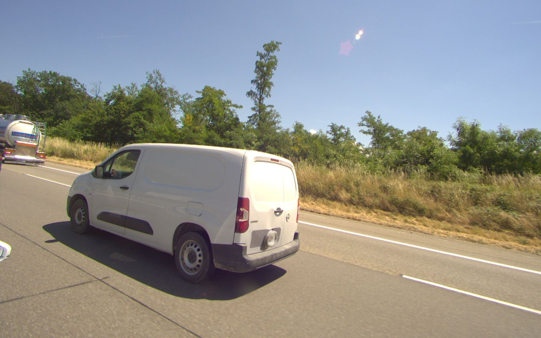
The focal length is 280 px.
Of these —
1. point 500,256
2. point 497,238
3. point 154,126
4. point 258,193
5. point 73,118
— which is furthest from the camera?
point 73,118

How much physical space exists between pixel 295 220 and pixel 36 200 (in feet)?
27.6

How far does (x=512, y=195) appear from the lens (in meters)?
13.0

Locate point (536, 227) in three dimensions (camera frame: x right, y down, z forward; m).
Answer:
(10.99, 2.02, 11.53)

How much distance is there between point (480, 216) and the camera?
40.6 feet

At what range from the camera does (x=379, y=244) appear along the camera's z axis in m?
8.18

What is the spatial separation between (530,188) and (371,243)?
10655mm

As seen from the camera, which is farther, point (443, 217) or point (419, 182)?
point (419, 182)

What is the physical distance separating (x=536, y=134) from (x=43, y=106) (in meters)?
94.5

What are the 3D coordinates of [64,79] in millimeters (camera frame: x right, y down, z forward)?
(-54530, -24750, 73296)

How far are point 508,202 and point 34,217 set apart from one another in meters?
17.4

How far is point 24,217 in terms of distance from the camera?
5.91 metres

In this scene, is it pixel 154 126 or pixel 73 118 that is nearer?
pixel 154 126

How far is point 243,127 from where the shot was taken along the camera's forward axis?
1326 inches

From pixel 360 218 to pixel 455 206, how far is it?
4612 millimetres

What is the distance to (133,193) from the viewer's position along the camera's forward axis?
4364 mm

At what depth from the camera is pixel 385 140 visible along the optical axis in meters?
43.0

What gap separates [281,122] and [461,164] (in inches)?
1512

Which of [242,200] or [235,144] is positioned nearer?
[242,200]

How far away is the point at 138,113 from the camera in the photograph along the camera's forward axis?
41.7m

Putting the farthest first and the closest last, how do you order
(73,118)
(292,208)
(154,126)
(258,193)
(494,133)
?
(73,118), (154,126), (494,133), (258,193), (292,208)

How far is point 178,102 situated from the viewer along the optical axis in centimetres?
6250

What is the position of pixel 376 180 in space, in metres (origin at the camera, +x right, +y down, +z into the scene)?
(5.93, 0.24, 15.68)
